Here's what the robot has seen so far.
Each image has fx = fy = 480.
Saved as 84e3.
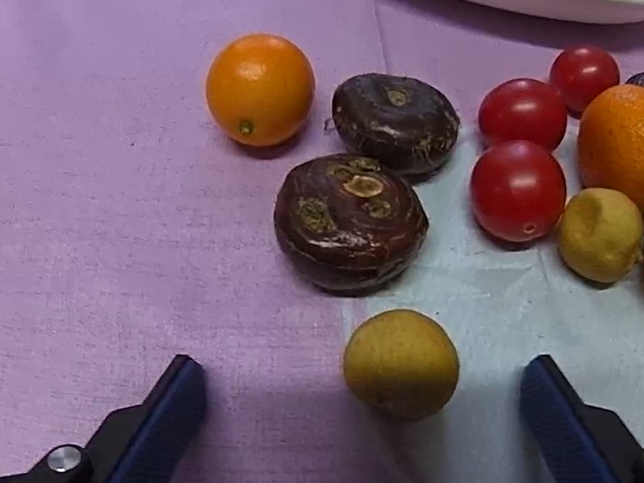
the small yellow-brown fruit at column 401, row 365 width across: 2.7 cm
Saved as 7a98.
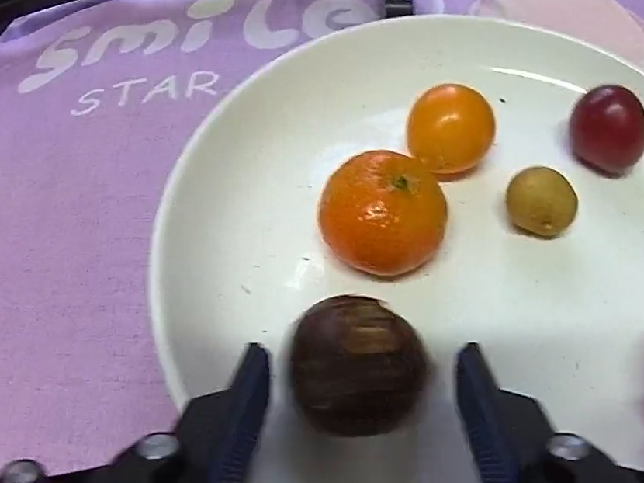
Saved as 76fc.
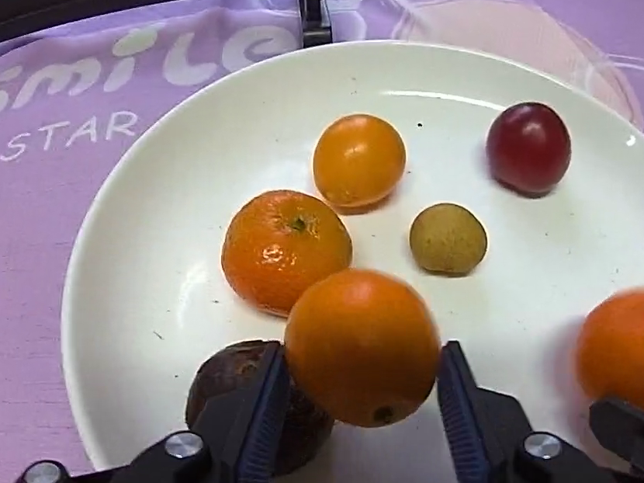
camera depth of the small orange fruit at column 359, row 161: 17.7 cm
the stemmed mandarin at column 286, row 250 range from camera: 14.7 cm
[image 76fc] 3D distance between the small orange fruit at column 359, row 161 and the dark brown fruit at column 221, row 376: 9.3 cm
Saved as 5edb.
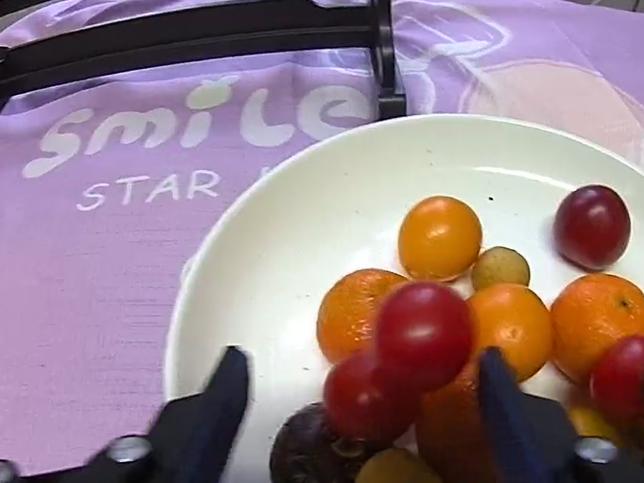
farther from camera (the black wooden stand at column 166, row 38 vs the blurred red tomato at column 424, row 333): The black wooden stand
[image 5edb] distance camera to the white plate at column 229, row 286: 18.7 cm
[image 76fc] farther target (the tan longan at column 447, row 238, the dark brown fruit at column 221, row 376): The tan longan
